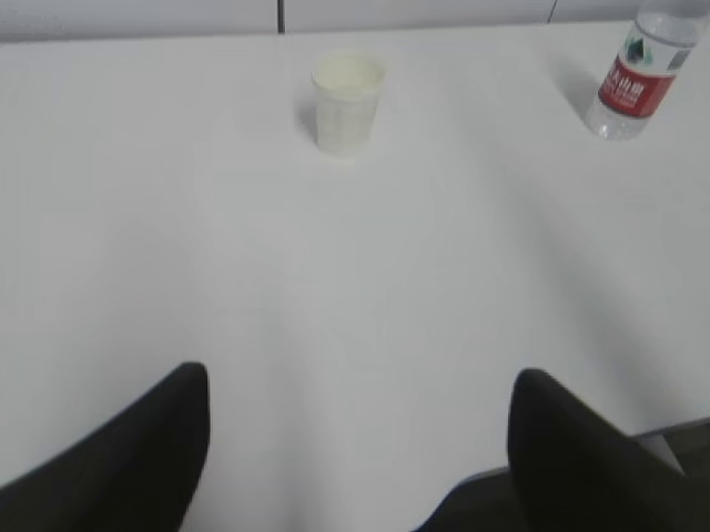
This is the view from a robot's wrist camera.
The length of the cup is what? Don't use digits. -> four inches
is the cup thinner than 5 inches across -> yes
What distance separates the bottle from the camera? Don't use digits. -> twenty-one inches
